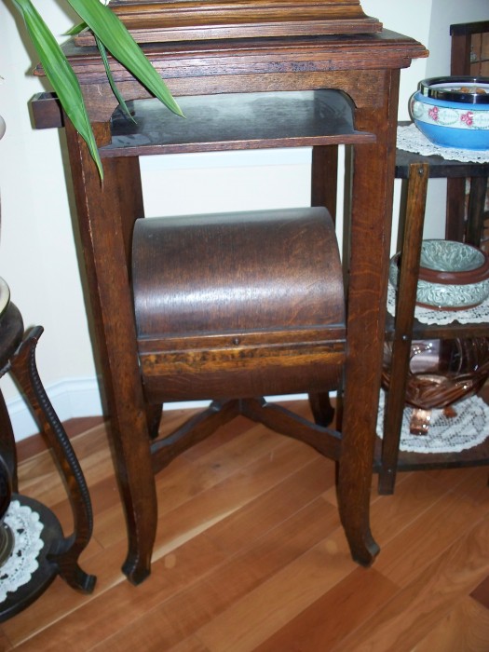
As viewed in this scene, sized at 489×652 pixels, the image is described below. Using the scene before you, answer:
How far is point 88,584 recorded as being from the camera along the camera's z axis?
1.37m

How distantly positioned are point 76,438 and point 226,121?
113 cm

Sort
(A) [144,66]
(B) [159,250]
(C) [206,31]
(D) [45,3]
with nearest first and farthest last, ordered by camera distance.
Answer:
1. (A) [144,66]
2. (C) [206,31]
3. (B) [159,250]
4. (D) [45,3]

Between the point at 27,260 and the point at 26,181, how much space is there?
0.20 meters

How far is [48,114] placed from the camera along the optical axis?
943mm

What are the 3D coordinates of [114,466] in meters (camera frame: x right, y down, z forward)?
(-0.36, 0.39, 1.72)

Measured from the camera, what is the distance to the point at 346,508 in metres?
1.33

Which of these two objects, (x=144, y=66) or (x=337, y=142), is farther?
(x=337, y=142)

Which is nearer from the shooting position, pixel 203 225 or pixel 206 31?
pixel 206 31

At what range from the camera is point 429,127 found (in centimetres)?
123

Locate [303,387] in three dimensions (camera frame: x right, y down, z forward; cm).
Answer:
(11, 11, 118)

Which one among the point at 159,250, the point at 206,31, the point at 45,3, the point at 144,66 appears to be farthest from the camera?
the point at 45,3

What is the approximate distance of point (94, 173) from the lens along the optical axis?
3.10 ft

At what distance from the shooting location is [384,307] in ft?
3.61

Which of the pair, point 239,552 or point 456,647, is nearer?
point 456,647

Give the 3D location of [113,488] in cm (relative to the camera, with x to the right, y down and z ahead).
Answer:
(-35, 43, 166)

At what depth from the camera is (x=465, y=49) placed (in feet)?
5.11

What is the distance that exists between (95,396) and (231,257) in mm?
951

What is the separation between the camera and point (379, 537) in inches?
58.6

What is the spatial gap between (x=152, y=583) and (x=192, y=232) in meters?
0.79

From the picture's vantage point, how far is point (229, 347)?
1102 mm

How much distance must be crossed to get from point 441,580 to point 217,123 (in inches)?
41.9

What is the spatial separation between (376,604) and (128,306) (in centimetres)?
83
